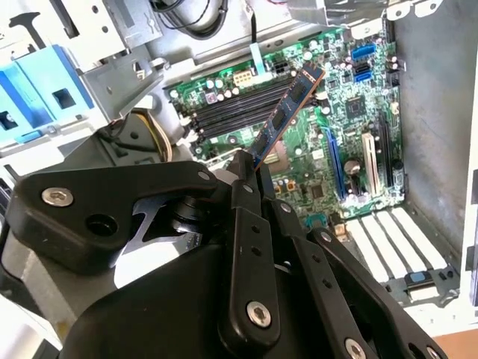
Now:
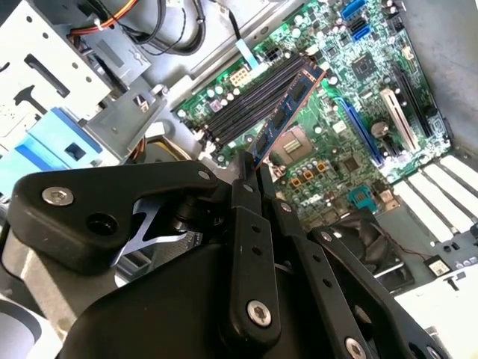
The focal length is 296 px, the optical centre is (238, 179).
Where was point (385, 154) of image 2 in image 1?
[350, 191]
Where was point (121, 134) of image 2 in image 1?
[114, 96]
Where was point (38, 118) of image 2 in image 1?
[32, 50]
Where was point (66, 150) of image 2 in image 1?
[54, 94]
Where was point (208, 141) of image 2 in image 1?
[192, 130]
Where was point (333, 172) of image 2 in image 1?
[299, 194]
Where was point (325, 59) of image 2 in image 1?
[325, 89]
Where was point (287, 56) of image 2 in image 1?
[293, 74]
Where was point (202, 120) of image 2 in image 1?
[193, 107]
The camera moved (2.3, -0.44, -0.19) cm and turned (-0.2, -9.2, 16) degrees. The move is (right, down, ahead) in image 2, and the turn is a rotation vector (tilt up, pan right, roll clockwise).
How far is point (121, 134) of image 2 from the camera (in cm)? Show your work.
Same point in image 1: (114, 96)
Lens distortion: small
With the camera's turn undone = (114, 96) rotated by (0.2, 9.2, -16) degrees = (149, 129)
Disparity in x = 149 − 121 = 28 px
Pixels from centre = 149 − 238 = -89 px
Depth = (focal length × move right − pixels from centre × move ahead) / disparity = (296 × 2.3 − (-89) × (-0.19)) / 28 = (680.8 − 16.91) / 28 = 663.89 / 28 = 23.7 cm
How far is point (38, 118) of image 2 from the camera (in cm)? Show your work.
Same point in image 1: (32, 50)
Lens distortion: small
With the camera's turn undone = (32, 50) rotated by (0.2, 9.2, -16) degrees = (71, 111)
Disparity in x = 71 − 38 = 33 px
Pixels from centre = 71 − 238 = -167 px
Depth = (focal length × move right − pixels from centre × move ahead) / disparity = (296 × 2.3 − (-167) × (-0.19)) / 33 = (680.8 − 31.73) / 33 = 649.07 / 33 = 19.7 cm
